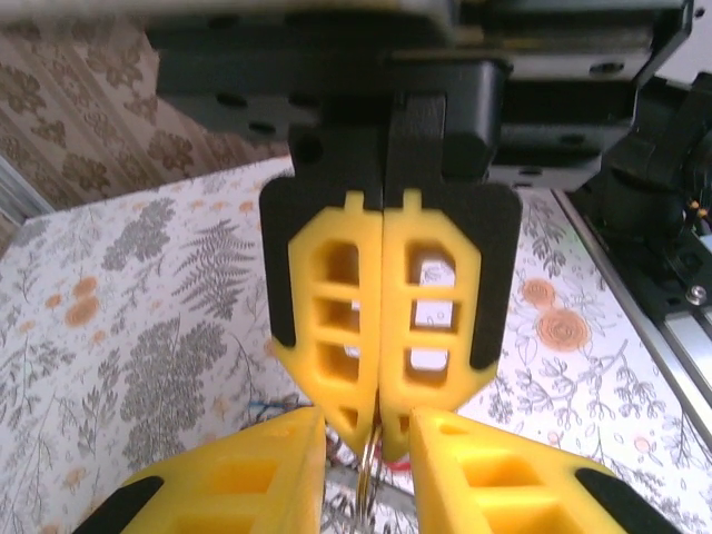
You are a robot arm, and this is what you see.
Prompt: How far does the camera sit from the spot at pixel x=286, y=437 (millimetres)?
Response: 76 millimetres

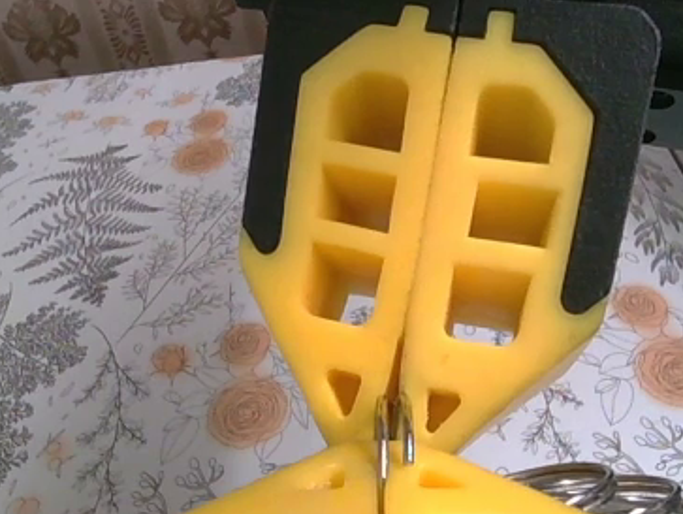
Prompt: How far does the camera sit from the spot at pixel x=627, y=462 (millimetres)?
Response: 312 millimetres

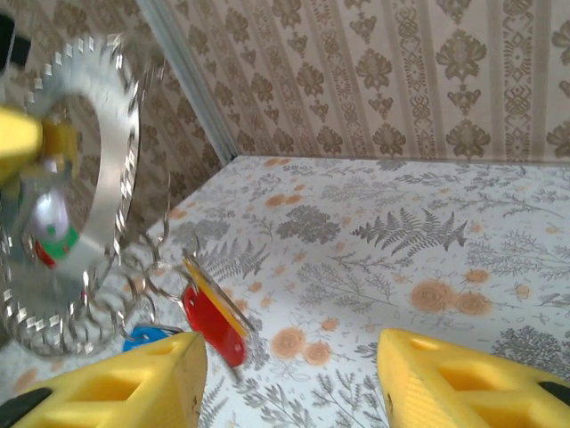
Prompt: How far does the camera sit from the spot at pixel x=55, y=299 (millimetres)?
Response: 147 millimetres

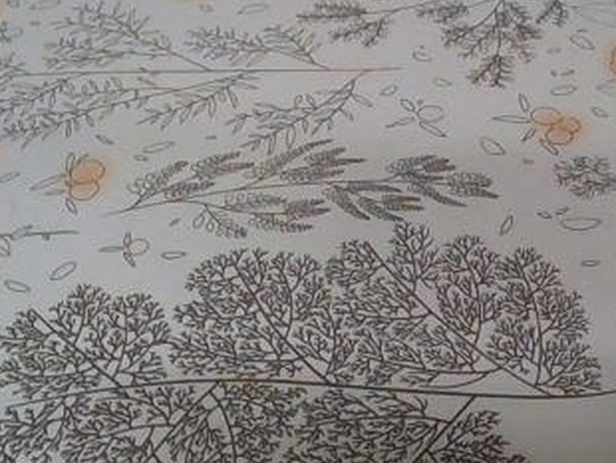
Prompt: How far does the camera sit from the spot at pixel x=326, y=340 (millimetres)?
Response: 198 millimetres

